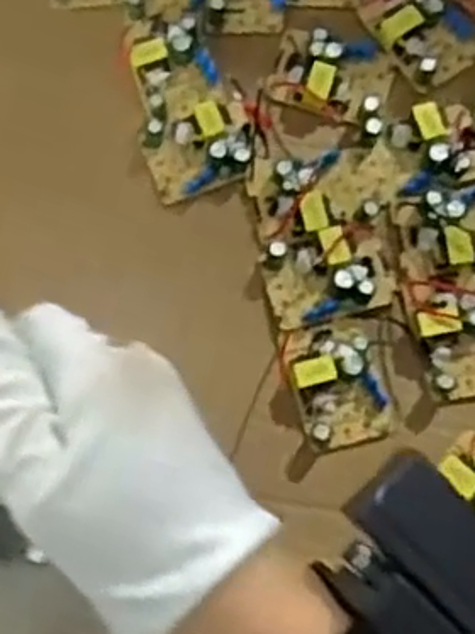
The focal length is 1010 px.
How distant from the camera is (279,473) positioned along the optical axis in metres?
0.414

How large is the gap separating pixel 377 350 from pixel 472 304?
0.138 feet

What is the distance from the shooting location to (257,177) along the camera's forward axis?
1.439 feet

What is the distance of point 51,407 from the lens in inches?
11.61

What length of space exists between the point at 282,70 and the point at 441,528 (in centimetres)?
23.2

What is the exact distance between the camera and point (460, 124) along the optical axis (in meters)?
0.442

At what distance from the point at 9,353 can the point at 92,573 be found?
0.069 meters

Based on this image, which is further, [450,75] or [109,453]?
[450,75]

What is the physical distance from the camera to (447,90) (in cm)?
45.4

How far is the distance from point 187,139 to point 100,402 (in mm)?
180

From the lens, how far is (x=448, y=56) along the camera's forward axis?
0.452 metres

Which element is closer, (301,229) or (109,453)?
(109,453)

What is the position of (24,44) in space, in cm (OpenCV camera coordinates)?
(-9.5, -12.2, 43.8)

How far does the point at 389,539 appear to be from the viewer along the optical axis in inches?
11.34

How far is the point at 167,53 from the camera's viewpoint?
434 mm

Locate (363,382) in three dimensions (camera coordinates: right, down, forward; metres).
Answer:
(0.051, 0.026, 0.420)

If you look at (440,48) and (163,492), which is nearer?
(163,492)

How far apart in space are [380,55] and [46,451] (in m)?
0.254

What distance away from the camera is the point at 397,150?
1.455 feet

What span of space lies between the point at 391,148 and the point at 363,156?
0.013 m

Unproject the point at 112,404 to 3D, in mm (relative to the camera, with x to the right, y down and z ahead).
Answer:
(-36, 25, 289)
